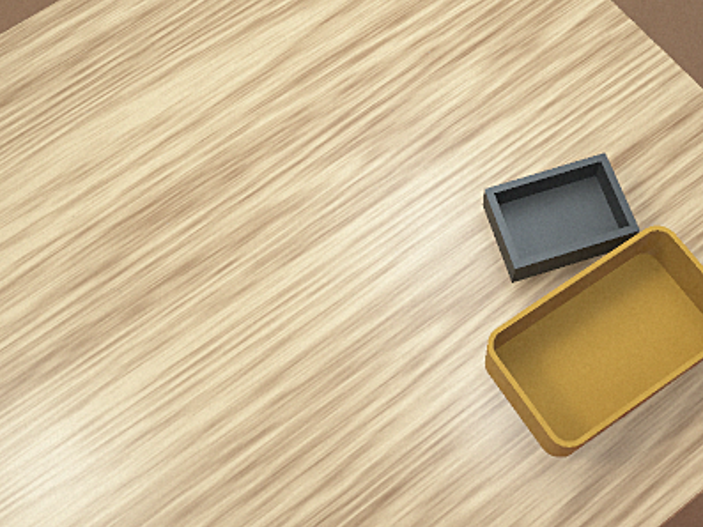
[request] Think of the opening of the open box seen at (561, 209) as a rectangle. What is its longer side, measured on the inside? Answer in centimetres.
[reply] 10.4
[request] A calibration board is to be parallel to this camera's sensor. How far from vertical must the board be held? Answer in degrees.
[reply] 68
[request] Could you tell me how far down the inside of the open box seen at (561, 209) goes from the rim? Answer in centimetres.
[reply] 2.9
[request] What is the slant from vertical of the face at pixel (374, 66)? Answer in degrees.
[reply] 90
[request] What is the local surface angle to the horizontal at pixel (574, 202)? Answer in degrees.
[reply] 0
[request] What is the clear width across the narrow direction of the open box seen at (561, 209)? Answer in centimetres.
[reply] 6.8
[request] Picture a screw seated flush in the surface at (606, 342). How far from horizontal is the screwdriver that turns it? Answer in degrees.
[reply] 90
